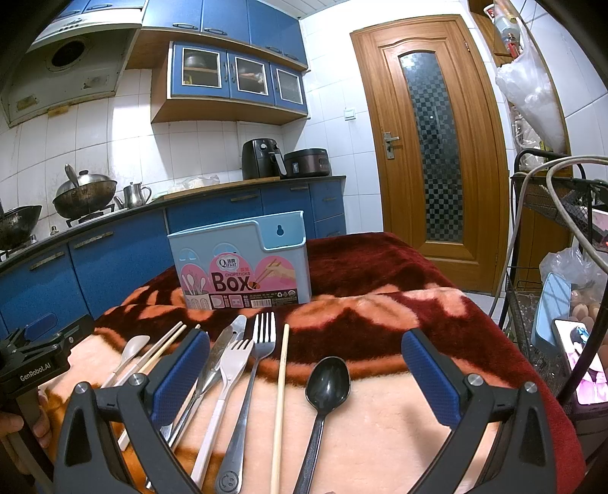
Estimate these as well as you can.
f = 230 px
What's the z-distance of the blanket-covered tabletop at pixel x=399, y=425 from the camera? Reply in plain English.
It's 4.2 inches away.
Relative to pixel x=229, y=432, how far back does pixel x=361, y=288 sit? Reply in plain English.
Estimated 8.2 inches.
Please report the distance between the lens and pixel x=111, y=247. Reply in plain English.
22.1 inches.
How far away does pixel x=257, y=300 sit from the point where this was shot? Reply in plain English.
The camera is 11.4 inches from pixel x=257, y=300.
